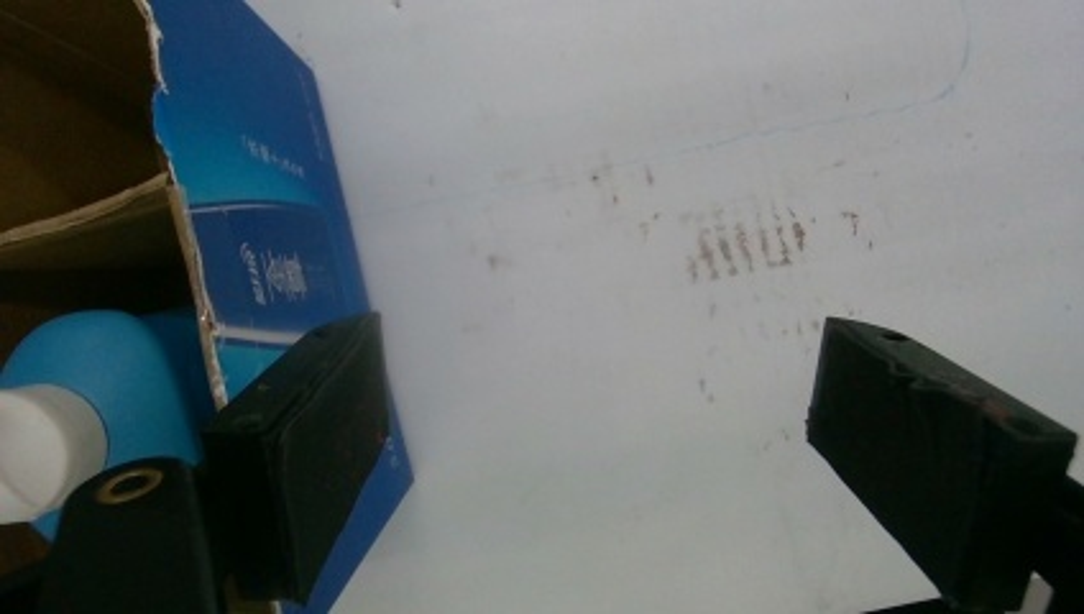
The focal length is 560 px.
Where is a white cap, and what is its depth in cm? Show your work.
Location: (54, 443)
Endpoints: (53, 387), (53, 507)
Size in pixels = 507 − 387 = 120 px
Real size ≈ 3.0 cm
Depth = focal length × real size / size in pixels = 560 × 3.0 / 120 = 14.0 cm
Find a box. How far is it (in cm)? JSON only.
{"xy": [175, 193], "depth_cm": 15.8}
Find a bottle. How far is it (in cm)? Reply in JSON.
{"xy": [106, 402], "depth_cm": 15.1}
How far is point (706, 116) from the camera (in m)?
0.32
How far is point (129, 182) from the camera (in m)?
0.28
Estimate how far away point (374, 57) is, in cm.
31.6
